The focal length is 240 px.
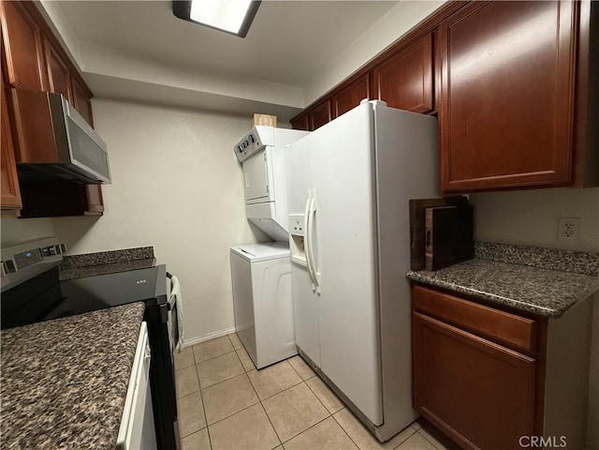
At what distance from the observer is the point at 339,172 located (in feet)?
4.44

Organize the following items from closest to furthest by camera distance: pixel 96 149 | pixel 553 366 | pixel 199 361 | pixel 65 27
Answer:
pixel 553 366, pixel 96 149, pixel 65 27, pixel 199 361

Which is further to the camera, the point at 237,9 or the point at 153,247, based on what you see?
the point at 153,247

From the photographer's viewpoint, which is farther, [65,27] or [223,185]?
[223,185]

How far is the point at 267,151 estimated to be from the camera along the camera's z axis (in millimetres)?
2027

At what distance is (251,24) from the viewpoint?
1568 millimetres

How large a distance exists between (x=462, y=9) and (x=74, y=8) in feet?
6.89

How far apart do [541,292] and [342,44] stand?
76.6 inches

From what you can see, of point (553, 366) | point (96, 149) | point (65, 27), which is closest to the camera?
point (553, 366)

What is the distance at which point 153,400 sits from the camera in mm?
1135

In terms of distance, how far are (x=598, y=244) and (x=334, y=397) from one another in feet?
5.48

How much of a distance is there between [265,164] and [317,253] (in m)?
0.92

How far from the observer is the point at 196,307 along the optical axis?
2.44m

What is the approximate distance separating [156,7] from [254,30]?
57cm

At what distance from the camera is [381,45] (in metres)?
1.60

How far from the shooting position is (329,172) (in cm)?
143

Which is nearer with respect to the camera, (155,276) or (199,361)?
(155,276)

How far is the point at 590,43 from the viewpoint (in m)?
0.89

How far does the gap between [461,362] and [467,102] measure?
126 cm

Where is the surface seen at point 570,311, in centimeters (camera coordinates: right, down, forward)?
(115, 37, 103)

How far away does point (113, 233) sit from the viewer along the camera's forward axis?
212 cm

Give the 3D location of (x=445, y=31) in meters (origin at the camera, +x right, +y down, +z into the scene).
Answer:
(0.77, -1.02, 1.28)

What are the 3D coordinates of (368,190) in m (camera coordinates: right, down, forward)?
(0.34, -0.17, 1.19)
